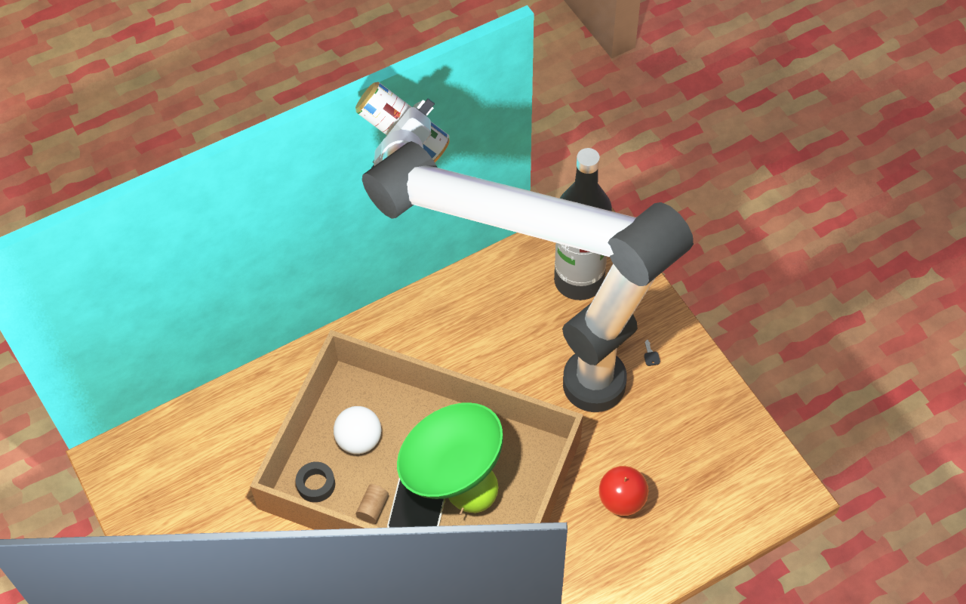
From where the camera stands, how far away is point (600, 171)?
3194mm

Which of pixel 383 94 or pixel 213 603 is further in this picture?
pixel 383 94

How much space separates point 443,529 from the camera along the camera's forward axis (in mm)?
1487

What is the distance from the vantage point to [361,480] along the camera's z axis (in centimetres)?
204.3

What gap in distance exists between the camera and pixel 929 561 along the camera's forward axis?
271.1 centimetres

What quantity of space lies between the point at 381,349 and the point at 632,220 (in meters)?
0.50

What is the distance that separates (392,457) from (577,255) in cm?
38.8

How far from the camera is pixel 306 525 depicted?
2.00 meters

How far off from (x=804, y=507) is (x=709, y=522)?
0.13 metres

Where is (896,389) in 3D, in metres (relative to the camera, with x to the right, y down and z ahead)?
(0.817, 0.172, 2.901)

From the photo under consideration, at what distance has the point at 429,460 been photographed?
200.2 centimetres

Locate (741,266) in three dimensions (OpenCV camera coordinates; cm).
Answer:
(53.8, -7.3, 305.8)

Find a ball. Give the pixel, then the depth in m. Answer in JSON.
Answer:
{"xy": [357, 429], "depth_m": 2.014}

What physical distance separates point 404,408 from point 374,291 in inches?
22.05

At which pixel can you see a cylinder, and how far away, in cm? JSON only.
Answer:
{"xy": [372, 503], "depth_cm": 199.2}

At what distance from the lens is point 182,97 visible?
332.2cm

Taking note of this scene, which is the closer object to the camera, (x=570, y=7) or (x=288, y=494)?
(x=288, y=494)

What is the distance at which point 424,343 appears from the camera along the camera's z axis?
2.16m

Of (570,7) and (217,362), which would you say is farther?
(570,7)
